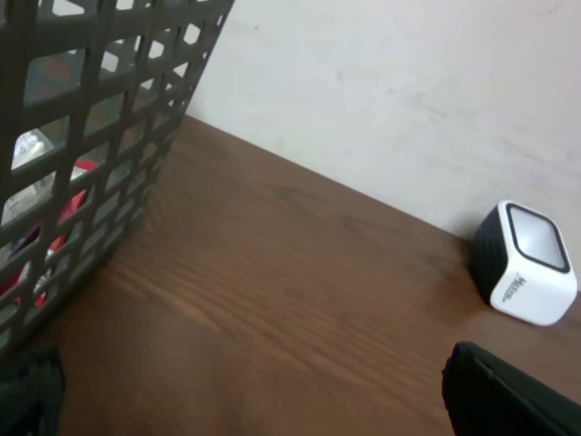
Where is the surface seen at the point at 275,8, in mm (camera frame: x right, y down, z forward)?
(-19, -261, 543)

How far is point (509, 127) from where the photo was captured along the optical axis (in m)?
0.576

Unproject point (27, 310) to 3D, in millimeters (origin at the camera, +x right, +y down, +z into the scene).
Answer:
(-129, 46, 206)

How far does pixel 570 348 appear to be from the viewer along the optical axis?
0.516 metres

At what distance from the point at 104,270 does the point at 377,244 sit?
1.051 feet

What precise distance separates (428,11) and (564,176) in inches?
10.92

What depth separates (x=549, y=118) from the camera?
0.565m

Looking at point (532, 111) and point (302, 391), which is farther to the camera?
point (532, 111)

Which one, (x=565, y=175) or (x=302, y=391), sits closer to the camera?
(x=302, y=391)

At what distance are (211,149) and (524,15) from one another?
39.6 cm

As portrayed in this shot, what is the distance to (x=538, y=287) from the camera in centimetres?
50.0

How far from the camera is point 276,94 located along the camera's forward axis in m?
0.591

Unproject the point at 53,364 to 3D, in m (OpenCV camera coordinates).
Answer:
(-0.050, 0.031, 0.089)

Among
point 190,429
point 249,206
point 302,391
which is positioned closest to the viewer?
point 190,429

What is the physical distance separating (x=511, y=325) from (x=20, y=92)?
528 mm

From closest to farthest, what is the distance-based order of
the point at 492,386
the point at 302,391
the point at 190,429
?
the point at 492,386 < the point at 190,429 < the point at 302,391

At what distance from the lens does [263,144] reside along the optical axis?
62.6 cm

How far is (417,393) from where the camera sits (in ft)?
1.172

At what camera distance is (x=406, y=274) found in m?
0.503

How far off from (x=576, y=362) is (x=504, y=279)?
115mm

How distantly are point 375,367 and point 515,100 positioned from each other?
390 millimetres

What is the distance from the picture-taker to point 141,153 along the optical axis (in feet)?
0.777

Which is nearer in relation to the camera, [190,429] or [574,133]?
[190,429]
